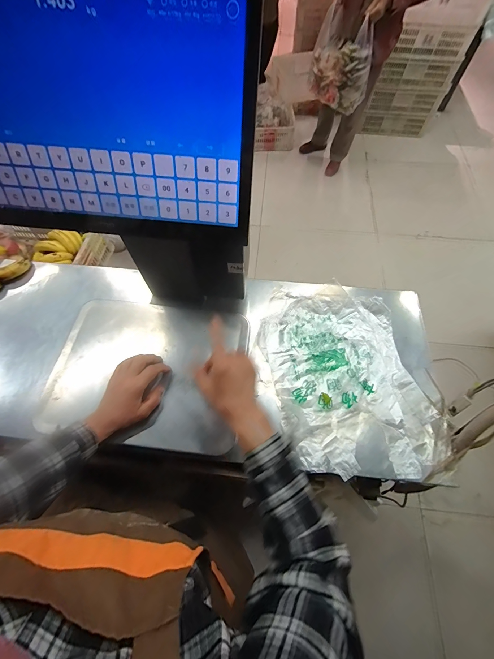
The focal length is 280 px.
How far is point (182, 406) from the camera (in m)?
0.573
